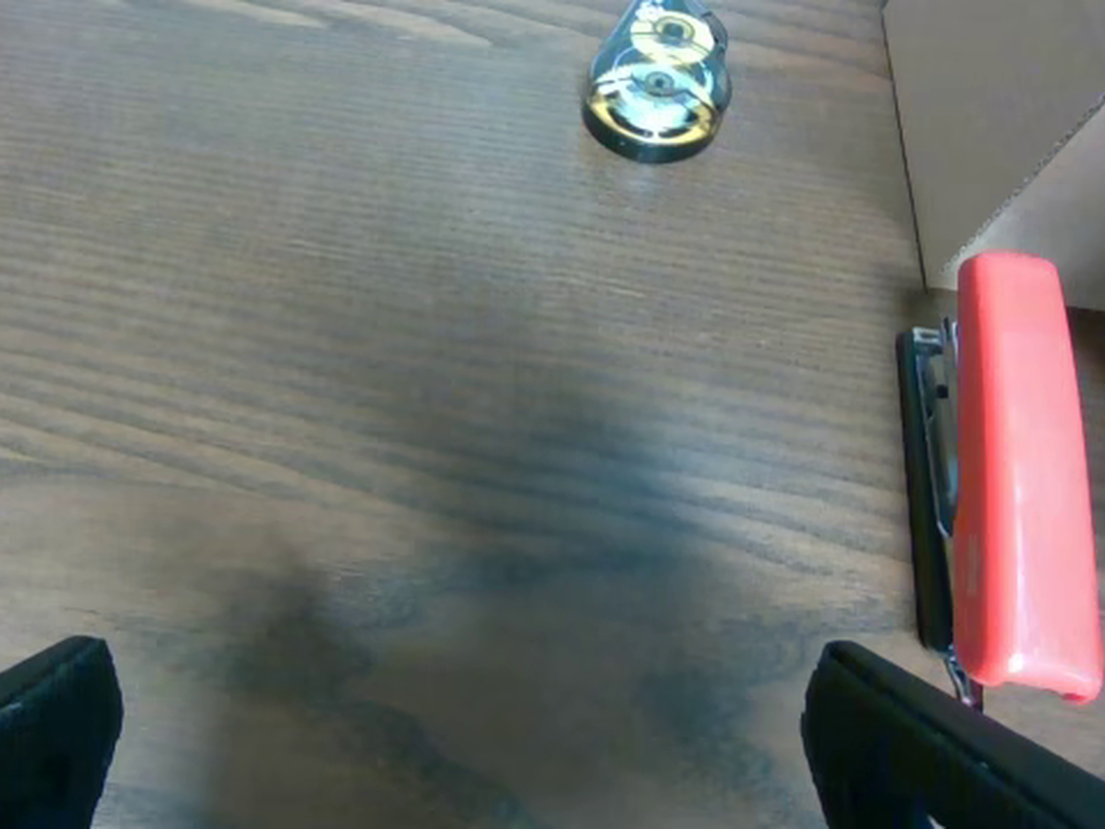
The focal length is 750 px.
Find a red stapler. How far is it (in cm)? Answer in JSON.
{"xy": [991, 399], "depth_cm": 16.4}
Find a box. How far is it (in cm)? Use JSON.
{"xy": [1041, 81], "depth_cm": 18.2}
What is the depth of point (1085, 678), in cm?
14.5
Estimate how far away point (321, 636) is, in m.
0.173
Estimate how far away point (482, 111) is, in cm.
25.3
